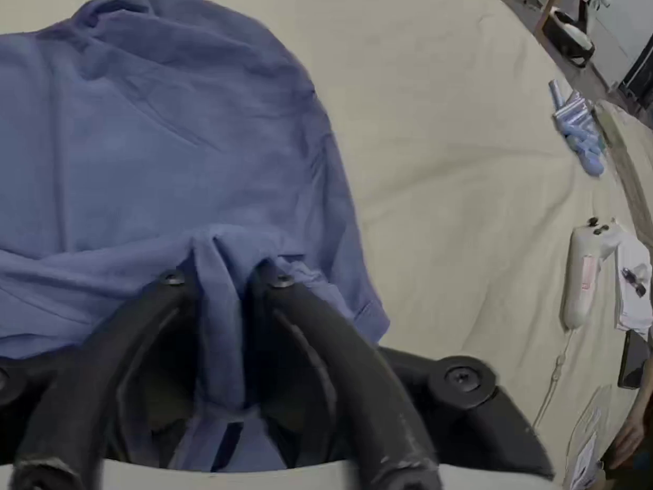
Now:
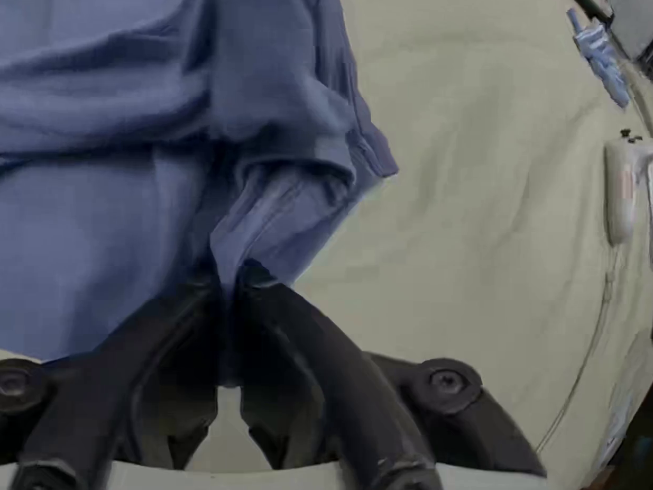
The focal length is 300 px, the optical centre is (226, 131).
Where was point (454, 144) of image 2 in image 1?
[426, 276]
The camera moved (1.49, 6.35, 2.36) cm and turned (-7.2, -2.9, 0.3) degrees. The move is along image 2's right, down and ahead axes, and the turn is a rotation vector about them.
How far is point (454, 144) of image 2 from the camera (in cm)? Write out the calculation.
Same point in image 1: (426, 276)
Lens distortion: too large to triangulate
Depth by eye ≈ 12.4 cm
